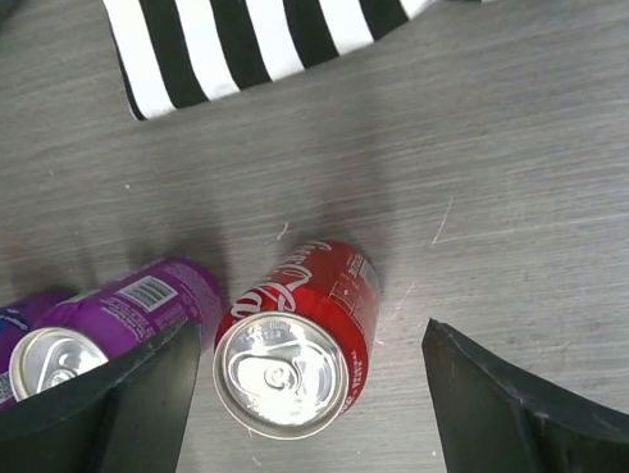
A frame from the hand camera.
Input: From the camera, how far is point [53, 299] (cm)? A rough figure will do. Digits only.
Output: 32
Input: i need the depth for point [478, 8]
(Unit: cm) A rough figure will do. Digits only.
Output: 26
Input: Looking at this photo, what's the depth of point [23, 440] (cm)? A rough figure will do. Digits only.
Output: 6
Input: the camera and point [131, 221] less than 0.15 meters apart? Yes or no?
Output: No
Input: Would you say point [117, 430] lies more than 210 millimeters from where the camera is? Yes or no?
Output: No
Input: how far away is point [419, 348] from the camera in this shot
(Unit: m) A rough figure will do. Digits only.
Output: 0.30
